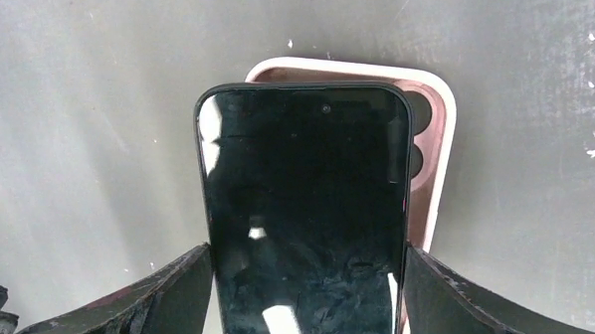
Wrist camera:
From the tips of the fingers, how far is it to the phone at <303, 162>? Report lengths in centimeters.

3.7 centimeters

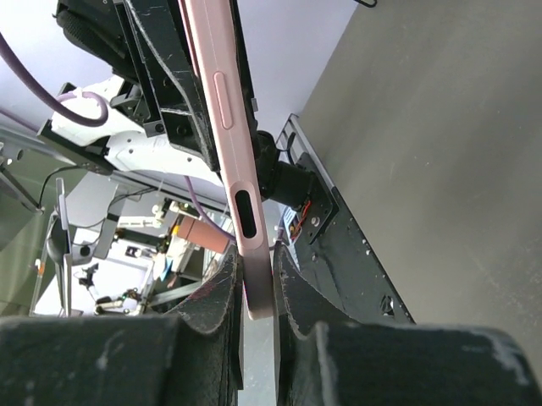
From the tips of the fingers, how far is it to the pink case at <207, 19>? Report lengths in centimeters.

9.3 centimeters

